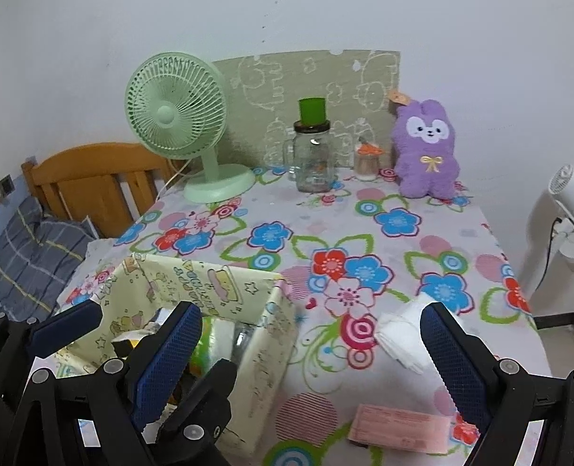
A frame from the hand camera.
I'm trying to figure out if the spot at pixel <494, 287> or the spot at pixel <342, 199> is closer to the camera. Which? Answer: spot at pixel <494, 287>
Estimate the extra distance from the camera to the spot at pixel <60, 237> compared with the spot at pixel <259, 202>. Give it in m. Number only. Answer: 0.250
What depth would a depth sensor at the camera report for the spot at pixel <552, 253> (m)? Number only. Answer: 0.508
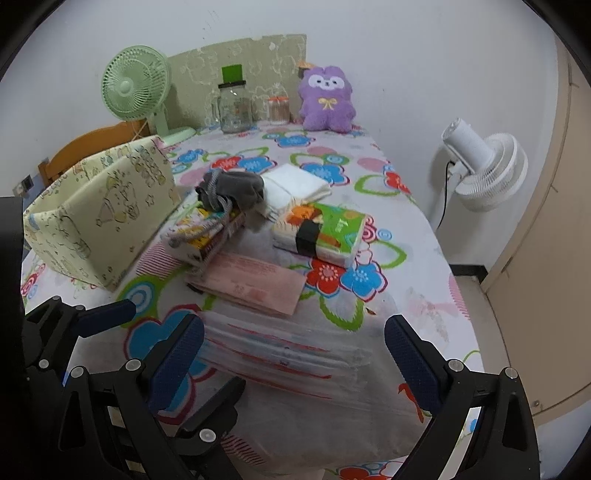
I'm trying to figure out if the spot at pixel <173, 190> or the spot at pixel <351, 170> is closer to the camera. Which? Answer: spot at pixel <173, 190>
Estimate the extra distance from the camera to the spot at pixel <358, 172> compared with the spot at pixel <221, 226>. Give it in m. Number only. Answer: 0.131
What depth would a depth sensor at the camera report for the spot at pixel <299, 126> (m)? Number only. Answer: 0.527
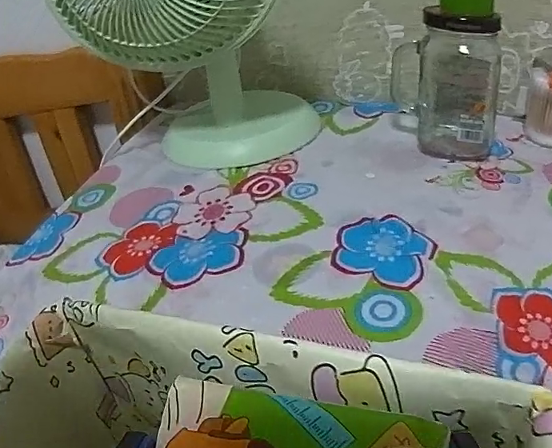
I'm trying to figure out if the spot at pixel <189, 419> or the spot at pixel <395, 164> is closer to the camera. Which? Answer: spot at pixel <189, 419>
Estimate the extra distance from the camera to the spot at pixel <273, 215> compared with the spot at pixel <82, 295>. Give it in m. Number only. Answer: 0.053
What depth would a depth sensor at the camera report for the spot at pixel <9, 440> (m)? Number only. Answer: 0.157
